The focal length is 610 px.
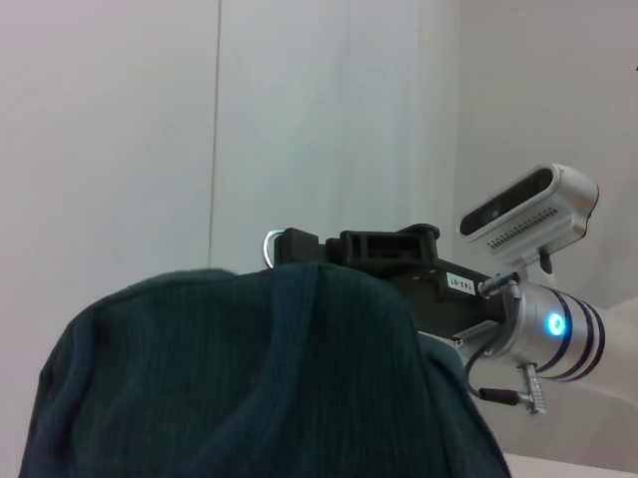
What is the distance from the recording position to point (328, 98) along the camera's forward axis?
91.2 cm

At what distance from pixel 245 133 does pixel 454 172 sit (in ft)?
3.047

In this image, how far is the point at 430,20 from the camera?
4.347 ft

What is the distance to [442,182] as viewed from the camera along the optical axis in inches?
57.42

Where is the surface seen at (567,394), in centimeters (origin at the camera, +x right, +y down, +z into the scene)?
(59.1, 37.1, 146.6)

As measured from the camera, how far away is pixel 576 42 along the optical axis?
1.472 metres

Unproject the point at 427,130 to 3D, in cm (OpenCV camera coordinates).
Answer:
(23.8, -23.9, 134.0)

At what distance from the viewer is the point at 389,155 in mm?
1142

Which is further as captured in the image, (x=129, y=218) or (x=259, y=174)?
(x=259, y=174)

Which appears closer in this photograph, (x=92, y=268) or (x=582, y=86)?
(x=92, y=268)

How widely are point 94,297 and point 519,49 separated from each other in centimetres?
130.6

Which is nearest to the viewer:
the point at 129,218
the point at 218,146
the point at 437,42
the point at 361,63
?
the point at 129,218

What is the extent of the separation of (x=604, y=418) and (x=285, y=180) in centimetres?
107.1

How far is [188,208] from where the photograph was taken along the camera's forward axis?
641mm

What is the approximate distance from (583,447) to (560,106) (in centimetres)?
81.2

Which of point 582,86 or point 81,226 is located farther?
point 582,86

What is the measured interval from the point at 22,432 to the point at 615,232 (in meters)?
1.364

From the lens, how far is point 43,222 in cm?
48.8

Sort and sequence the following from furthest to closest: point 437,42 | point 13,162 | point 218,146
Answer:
point 437,42, point 218,146, point 13,162

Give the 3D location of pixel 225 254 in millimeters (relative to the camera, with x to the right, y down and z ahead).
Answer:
(-109, 19, 702)

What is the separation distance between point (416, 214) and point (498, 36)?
56.3cm

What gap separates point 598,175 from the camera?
1463mm

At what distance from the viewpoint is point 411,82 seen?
1.235 meters
